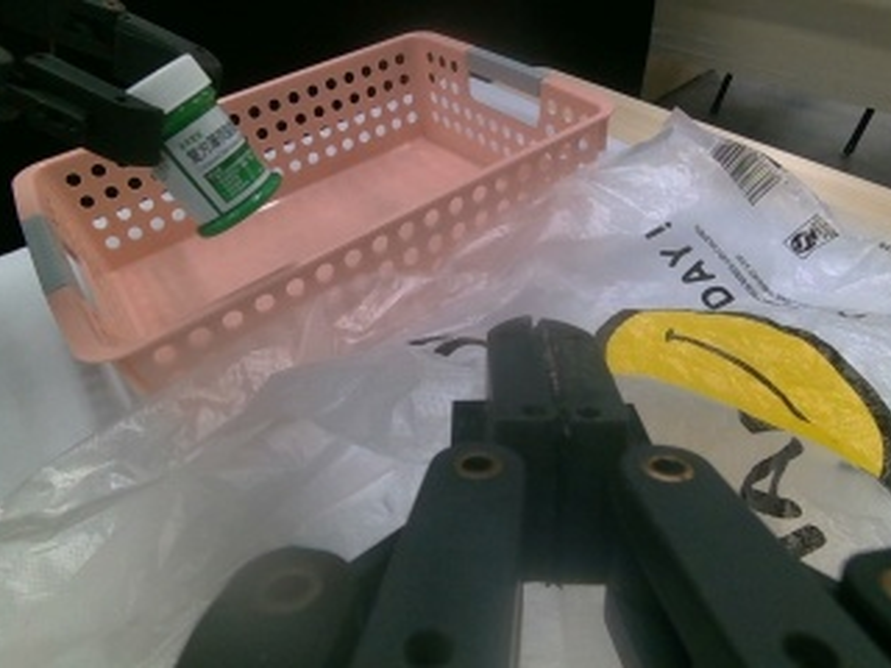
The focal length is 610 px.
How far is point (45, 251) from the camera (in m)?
0.288
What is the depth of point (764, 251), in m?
0.308
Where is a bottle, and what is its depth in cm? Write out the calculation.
Pixel: (213, 173)
Opposite edges: (156, 176), (230, 121)
Size in pixels = sqrt((230 - 156)**2 + (176 - 121)**2) = 92 px
Real size ~ 3.2 cm
Depth = focal length * real size / size in pixels = 610 * 3.2 / 92 = 21.2 cm
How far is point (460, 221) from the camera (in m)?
0.312
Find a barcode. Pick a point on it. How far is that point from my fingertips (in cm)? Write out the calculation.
Where the fingertips would meet: at (528, 368), depth ~ 11.2 cm
Barcode: at (750, 168), depth ~ 30.8 cm
Forward = object depth - fingertip depth = 30.8 - 11.2 = 19.6 cm
Right of the fingertips ~ 12.9 cm
Down from the fingertips ~ -9.1 cm
Total distance = sqrt(forward**2 + right**2 + down**2) = sqrt(19.6**2 + 12.9**2 + (-9.1)**2) = 25.2 cm
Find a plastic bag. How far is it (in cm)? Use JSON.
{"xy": [889, 413], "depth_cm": 23.9}
